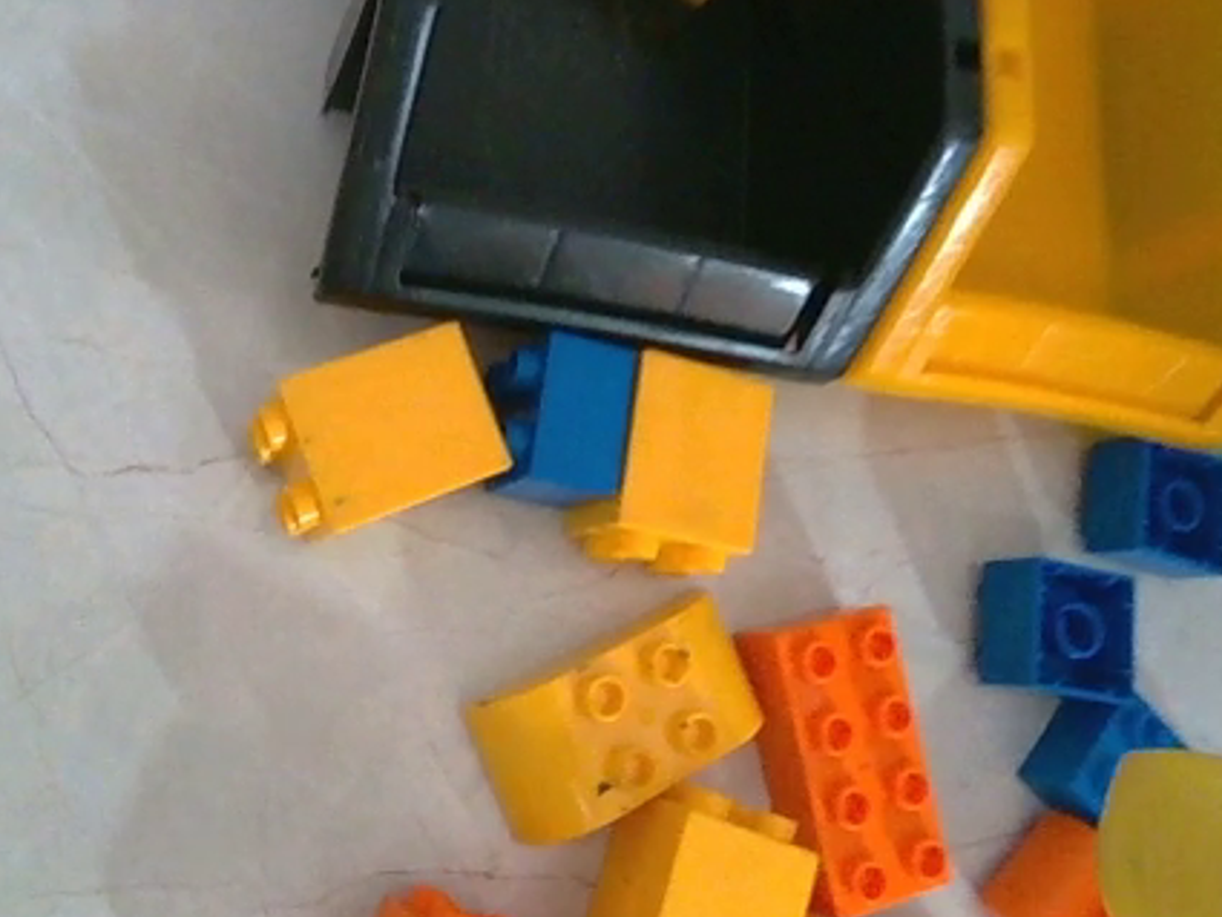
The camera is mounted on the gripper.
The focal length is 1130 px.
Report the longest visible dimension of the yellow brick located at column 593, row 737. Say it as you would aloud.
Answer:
Six centimetres.
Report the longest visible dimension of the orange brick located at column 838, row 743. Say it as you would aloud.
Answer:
Six centimetres.
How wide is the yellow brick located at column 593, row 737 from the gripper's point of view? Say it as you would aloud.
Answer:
Three centimetres.
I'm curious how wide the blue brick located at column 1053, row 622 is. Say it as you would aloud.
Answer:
Four centimetres.
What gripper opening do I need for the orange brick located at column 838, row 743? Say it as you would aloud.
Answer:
Four centimetres.
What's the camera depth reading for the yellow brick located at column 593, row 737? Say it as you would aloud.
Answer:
Twenty-three centimetres.
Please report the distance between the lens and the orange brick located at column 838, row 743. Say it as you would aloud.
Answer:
Twenty-five centimetres.
